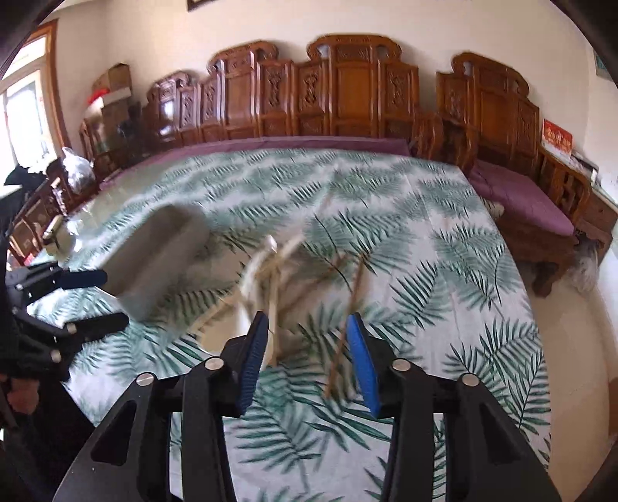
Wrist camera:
The photo places the point at (x=370, y=108) at a depth of 105.0cm.
Along the camera's viewing axis, the point at (x=257, y=414) is 18.1cm out.
Measured in 3D, the distance from the point at (x=275, y=428) to the point at (x=257, y=414) is 2.2cm.
The z-distance from the camera to the point at (x=196, y=207) is 36.8cm.
Going straight from the point at (x=221, y=174) to the point at (x=370, y=108) covers 93.2cm.
Measured from the camera, the point at (x=221, y=174) is 59.3cm away.
Seen from the camera, the point at (x=204, y=119) lies at a depth of 132.8cm.
The depth of the point at (x=220, y=176) is 58.4cm.
